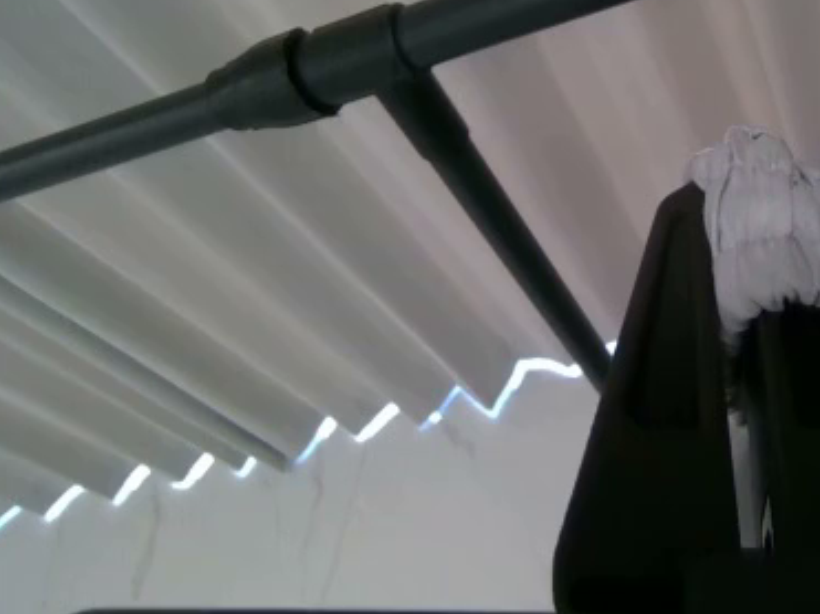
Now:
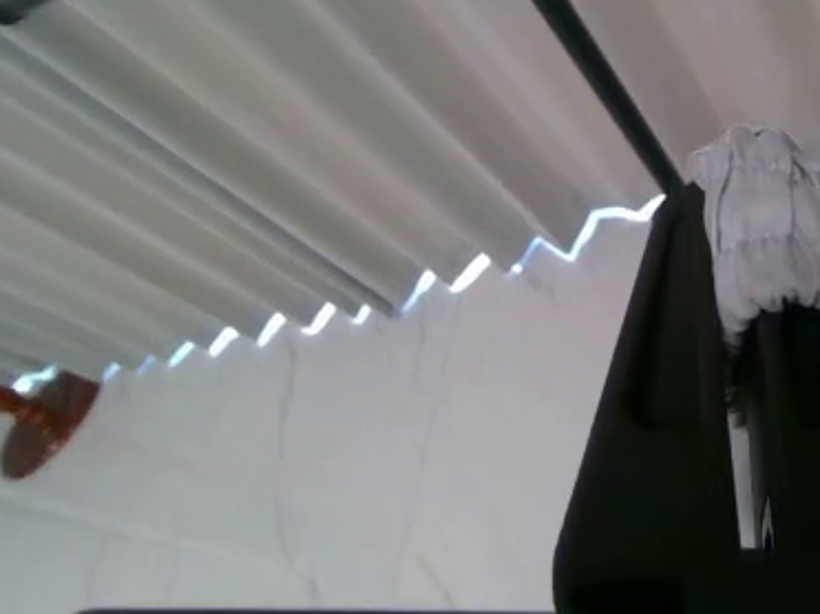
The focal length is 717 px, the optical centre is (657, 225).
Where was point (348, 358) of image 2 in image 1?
[224, 514]
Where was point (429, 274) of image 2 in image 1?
[330, 422]
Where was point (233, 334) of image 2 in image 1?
[80, 493]
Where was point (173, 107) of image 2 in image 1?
[37, 242]
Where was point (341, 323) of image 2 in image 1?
[221, 476]
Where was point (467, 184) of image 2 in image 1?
[383, 331]
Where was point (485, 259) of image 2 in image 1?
[395, 408]
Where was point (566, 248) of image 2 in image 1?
[489, 404]
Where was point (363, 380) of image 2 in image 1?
[241, 552]
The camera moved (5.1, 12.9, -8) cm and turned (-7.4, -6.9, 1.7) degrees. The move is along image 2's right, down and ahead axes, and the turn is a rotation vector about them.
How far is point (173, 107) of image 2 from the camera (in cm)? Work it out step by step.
Match in image 1: (37, 242)
Lens distortion: too large to triangulate
Estimated depth ≈ 138.9 cm
